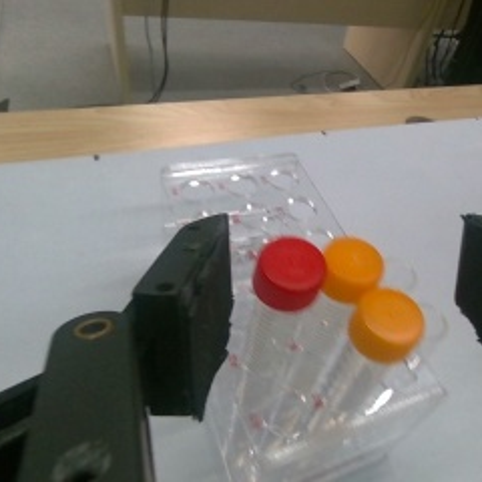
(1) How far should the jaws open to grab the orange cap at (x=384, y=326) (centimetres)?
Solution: 1.9 cm
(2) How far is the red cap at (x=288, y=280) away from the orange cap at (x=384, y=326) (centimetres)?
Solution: 3.1 cm
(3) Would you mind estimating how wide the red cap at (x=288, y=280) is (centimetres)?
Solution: 2.0 cm
